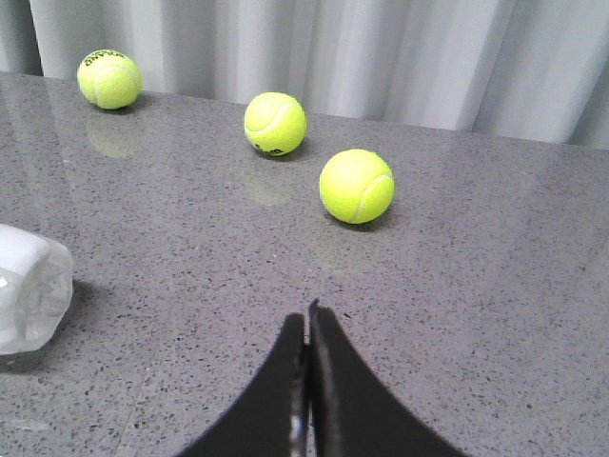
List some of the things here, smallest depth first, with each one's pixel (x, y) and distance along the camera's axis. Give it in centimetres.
white plastic bottle: [36, 290]; 27.2 cm
yellow tennis ball: [357, 186]; 39.1 cm
yellow tennis ball: [275, 123]; 47.9 cm
yellow tennis ball: [109, 79]; 52.2 cm

